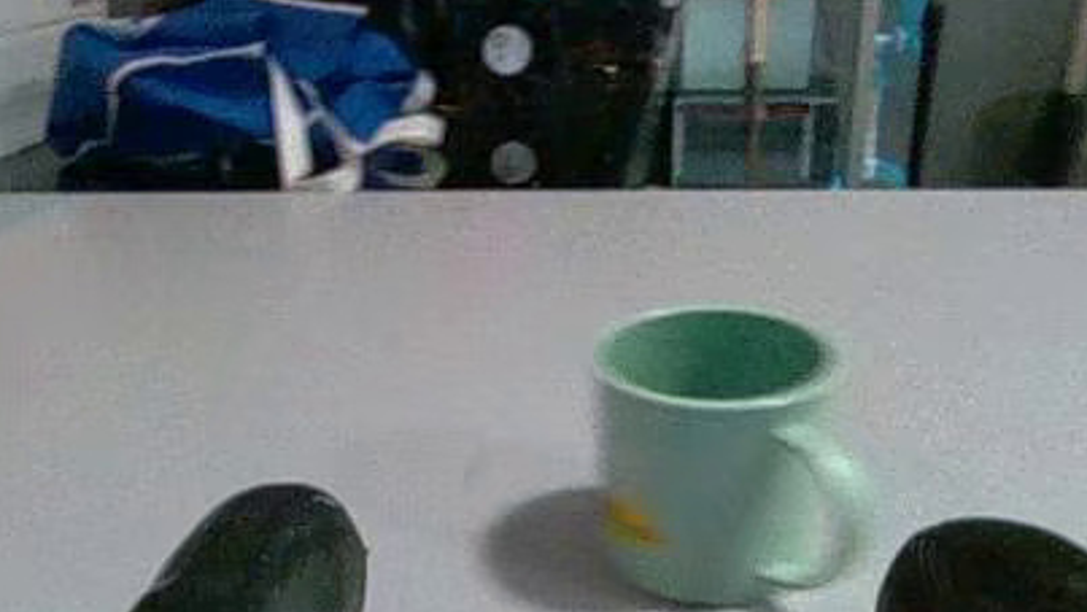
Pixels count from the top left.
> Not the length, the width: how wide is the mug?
7.9cm
